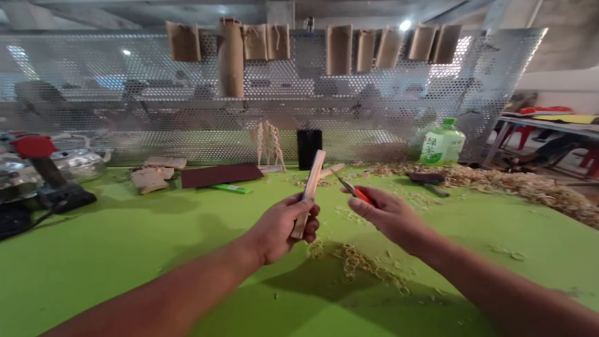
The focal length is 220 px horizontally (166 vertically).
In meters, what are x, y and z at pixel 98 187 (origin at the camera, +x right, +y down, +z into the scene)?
(-0.571, 0.071, 0.610)

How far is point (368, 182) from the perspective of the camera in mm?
639

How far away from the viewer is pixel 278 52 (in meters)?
0.553

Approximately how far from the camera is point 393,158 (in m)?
0.805

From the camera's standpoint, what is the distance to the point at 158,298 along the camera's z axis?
225 mm

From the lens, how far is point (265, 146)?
0.703m

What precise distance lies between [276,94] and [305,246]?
495.1cm

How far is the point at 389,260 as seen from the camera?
351 mm

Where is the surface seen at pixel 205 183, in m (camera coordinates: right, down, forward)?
(-0.269, 0.056, 0.623)

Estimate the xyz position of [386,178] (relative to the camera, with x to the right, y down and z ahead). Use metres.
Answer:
(0.254, 0.039, 0.652)

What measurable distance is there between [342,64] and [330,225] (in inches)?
21.34

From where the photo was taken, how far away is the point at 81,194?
51.2 centimetres

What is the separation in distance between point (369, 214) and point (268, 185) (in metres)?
0.367

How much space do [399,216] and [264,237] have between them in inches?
6.76

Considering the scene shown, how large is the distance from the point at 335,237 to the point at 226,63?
583mm

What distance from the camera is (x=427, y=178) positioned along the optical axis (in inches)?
23.86

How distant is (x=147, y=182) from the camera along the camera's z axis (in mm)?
587
